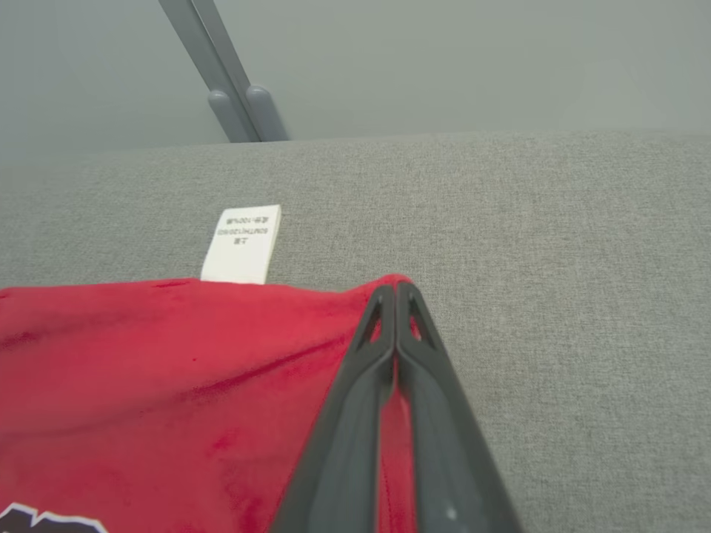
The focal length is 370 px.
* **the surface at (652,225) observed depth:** 22 centimetres
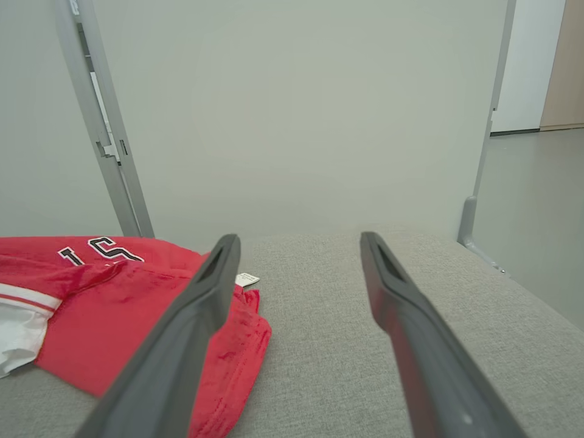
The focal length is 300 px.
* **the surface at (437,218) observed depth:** 94 centimetres
